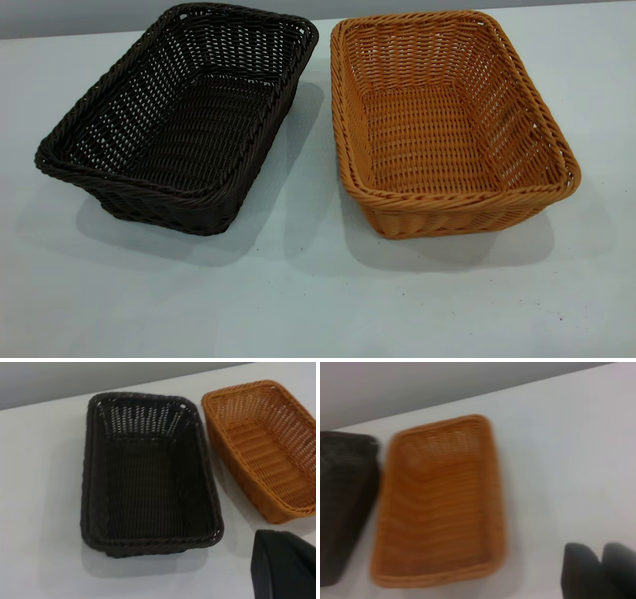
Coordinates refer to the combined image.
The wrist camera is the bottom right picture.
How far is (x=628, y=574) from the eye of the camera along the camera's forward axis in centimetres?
10.7

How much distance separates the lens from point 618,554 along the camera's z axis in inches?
4.53

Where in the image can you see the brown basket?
(441, 502)

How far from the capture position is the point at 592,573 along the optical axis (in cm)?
9.7

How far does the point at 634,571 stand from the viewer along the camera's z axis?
104mm

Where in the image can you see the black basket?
(345, 505)
